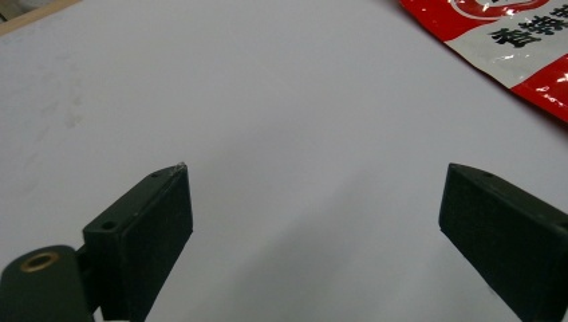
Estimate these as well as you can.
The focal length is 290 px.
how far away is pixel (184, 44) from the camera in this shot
Somewhere near 24.9 cm.

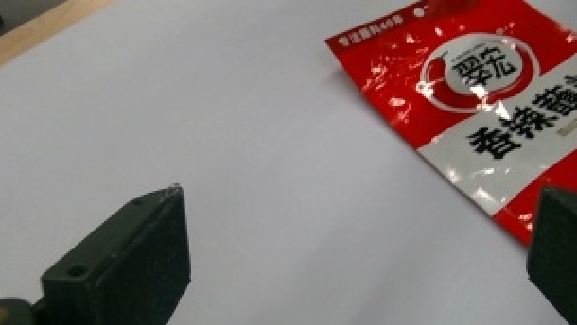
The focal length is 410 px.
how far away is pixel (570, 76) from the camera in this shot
Somewhere near 25.4 cm.

